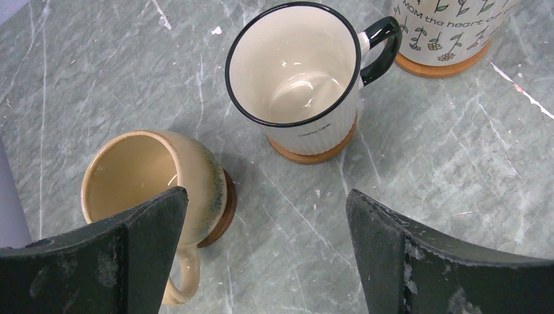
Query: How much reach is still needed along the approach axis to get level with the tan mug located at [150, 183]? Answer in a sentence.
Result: Looking down the gripper's axis, the fingertips are behind the tan mug located at [150, 183] by 6.7cm.
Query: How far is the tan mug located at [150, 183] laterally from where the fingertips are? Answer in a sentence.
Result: The TCP must translate sideways to align with the tan mug located at [150, 183], by 11.2cm to the left.
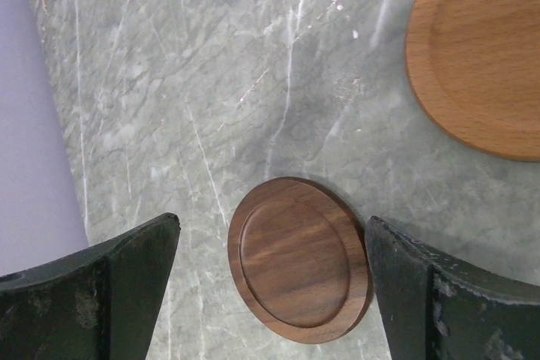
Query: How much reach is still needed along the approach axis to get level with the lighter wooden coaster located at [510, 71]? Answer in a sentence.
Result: Looking down the gripper's axis, the fingertips are behind the lighter wooden coaster located at [510, 71] by 2.1cm.
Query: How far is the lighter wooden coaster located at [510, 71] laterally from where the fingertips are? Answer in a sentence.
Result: The TCP must translate sideways to align with the lighter wooden coaster located at [510, 71], by 8.5cm to the right.
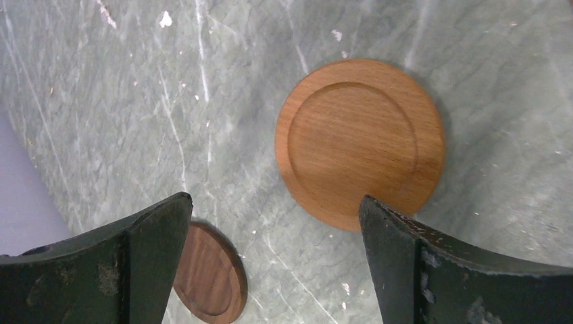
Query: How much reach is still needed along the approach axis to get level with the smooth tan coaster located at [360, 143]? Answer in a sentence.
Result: Looking down the gripper's axis, the fingertips are behind the smooth tan coaster located at [360, 143] by 2.1cm.
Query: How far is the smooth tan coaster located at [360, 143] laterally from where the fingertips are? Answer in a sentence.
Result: The TCP must translate sideways to align with the smooth tan coaster located at [360, 143], by 4.4cm to the right.
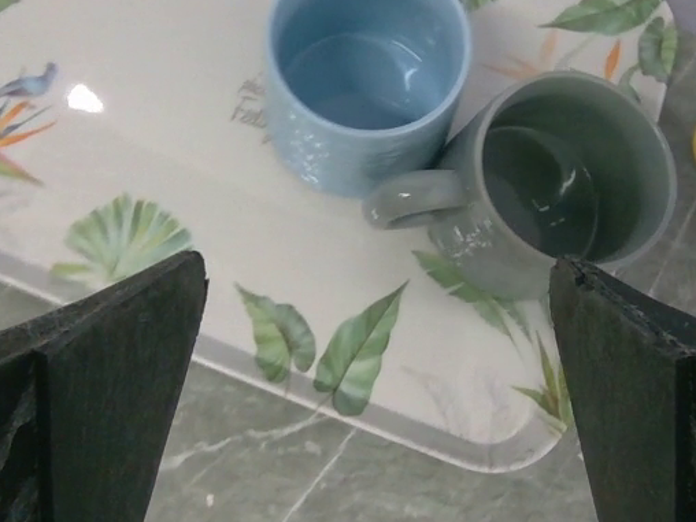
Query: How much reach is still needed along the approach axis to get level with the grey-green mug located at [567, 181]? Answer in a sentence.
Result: Looking down the gripper's axis, the fingertips are behind the grey-green mug located at [567, 181] by 14.1cm.
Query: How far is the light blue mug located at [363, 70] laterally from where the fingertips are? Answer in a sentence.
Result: The TCP must translate sideways to align with the light blue mug located at [363, 70], by 1.6cm to the left.
